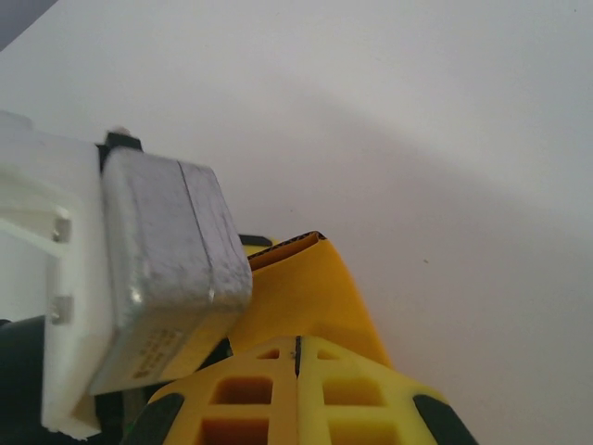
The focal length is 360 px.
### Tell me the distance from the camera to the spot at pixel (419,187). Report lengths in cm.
roughly 21.2 centimetres

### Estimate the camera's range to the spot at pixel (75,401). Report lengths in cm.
roughly 9.0 centimetres

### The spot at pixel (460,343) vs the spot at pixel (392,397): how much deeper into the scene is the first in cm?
roughly 11.1 centimetres

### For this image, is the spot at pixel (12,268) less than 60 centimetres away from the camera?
yes

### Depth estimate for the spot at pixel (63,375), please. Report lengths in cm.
roughly 8.4 centimetres

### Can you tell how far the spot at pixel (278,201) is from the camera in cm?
roughly 23.6 centimetres

